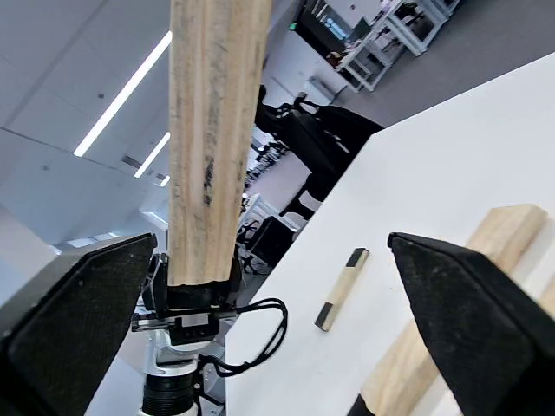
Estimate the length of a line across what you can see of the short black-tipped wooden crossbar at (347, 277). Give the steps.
Actual size ≈ 13.9 cm
Edge pixels: (320, 329), (363, 248)
Apparent size = √((363 - 320)² + (329 - 248)²) = 92 px
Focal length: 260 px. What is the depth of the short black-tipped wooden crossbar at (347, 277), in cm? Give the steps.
Distance = focal length × actual size / apparent size = 260 × 13.9 / 92 = 39.3 cm
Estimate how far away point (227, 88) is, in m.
0.129
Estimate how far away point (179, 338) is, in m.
0.271
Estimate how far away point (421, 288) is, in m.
0.077
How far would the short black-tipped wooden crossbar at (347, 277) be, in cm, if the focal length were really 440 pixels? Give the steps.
Distance = focal length × actual size / apparent size = 440 × 13.9 / 92 = 66.5 cm
